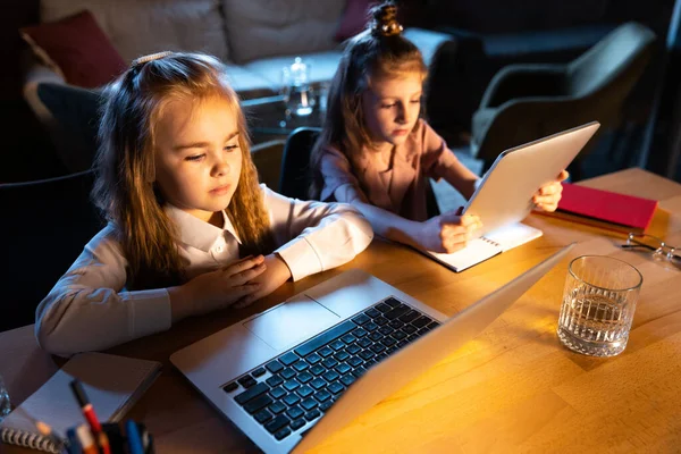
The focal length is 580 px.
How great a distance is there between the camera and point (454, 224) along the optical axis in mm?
1077

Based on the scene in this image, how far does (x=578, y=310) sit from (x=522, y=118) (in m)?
1.94

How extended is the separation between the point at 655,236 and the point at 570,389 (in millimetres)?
557

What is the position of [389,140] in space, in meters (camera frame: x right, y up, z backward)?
(0.12, 0.21, -1.40)

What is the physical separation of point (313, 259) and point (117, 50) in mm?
2897

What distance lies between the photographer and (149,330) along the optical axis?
882 mm

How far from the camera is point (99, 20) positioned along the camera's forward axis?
3412 millimetres

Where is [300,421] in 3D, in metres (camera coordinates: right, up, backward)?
(-0.05, -0.24, -0.70)

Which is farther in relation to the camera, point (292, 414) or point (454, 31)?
point (454, 31)

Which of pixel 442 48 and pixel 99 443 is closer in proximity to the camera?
pixel 99 443

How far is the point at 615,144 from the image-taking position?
143 inches

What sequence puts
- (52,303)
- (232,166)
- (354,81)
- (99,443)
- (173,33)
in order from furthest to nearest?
(173,33)
(354,81)
(232,166)
(52,303)
(99,443)

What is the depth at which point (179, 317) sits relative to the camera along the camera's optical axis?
35.8 inches

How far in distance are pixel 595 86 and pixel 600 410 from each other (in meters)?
2.24

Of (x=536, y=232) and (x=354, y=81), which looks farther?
(x=354, y=81)

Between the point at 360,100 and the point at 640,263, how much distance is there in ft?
2.36

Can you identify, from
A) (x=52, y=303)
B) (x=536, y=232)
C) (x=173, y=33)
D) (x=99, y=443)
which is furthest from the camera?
(x=173, y=33)

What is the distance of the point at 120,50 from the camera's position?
345 cm

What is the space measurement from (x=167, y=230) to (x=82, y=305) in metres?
0.25

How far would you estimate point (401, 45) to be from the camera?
4.51ft

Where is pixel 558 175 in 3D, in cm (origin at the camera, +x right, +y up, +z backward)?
(47, 11, -124)

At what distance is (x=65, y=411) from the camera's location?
28.0 inches

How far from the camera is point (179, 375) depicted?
31.6 inches
